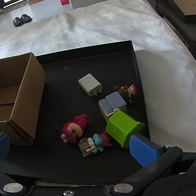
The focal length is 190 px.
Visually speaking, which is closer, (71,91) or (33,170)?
(33,170)

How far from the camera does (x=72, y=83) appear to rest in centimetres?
44.7

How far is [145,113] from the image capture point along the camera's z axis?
1.072 ft

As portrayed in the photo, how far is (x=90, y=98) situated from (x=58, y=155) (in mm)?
141

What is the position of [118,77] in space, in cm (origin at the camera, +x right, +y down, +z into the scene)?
(4.8, -4.8, 43.0)

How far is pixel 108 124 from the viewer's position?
1.042 feet

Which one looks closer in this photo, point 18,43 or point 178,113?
point 178,113

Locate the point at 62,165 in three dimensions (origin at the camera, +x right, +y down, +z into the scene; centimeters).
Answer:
(-6.0, 12.0, 31.1)

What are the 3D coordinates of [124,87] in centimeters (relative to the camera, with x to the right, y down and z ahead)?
(5.1, -2.0, 35.9)

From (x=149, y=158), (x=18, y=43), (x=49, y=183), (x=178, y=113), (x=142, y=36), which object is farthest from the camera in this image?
(x=18, y=43)

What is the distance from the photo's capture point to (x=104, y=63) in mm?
471

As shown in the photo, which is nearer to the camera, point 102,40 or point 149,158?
point 149,158

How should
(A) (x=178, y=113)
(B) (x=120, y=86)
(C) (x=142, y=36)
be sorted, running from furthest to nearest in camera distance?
(C) (x=142, y=36)
(B) (x=120, y=86)
(A) (x=178, y=113)

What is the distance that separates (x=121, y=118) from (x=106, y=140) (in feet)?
0.155

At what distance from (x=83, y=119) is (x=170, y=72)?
22.3cm

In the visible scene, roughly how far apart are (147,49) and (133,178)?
45.9cm

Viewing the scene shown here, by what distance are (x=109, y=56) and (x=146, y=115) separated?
0.224 m

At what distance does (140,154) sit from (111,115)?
0.210m

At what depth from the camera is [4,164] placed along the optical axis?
327mm

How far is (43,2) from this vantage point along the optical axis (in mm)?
2443

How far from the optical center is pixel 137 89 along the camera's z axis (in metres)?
0.394

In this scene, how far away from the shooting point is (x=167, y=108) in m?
0.346

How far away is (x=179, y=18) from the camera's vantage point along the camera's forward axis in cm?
58.0
